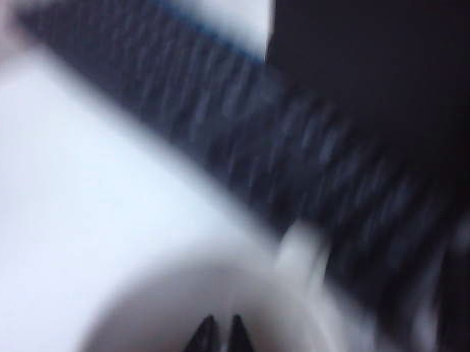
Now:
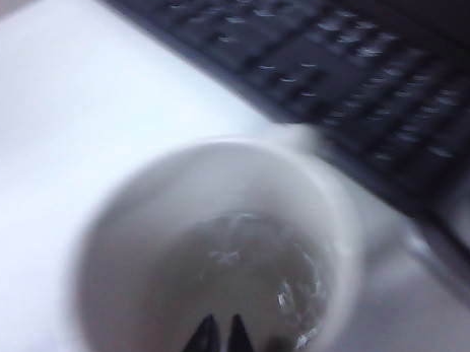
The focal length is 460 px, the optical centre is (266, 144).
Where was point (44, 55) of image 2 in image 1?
[13, 132]
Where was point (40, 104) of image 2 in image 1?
[5, 184]
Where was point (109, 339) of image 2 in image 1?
out of view
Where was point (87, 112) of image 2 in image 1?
[55, 193]
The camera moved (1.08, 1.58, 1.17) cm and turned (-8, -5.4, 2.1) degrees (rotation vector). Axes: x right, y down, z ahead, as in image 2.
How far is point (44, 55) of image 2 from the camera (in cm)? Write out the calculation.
Match in image 1: (13, 132)
Lens distortion: small
Without the rotation = (13, 132) rotated by (8, 5.4, -2.1) degrees = (63, 77)
Shift in y = 77 - 55 = 22 px
Pixels from centre = 77 - 144 = -67 px
Depth = (focal length * move down - pixels from centre * move ahead) / shift = (460 * 1.58 - (-67) * 1.17) / 22 = (726.8 - (-78.39)) / 22 = 805.19 / 22 = 36.6 cm
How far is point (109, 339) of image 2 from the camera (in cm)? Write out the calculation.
Match in image 1: out of view, so can't triangulate
Depth ≈ 13.1 cm
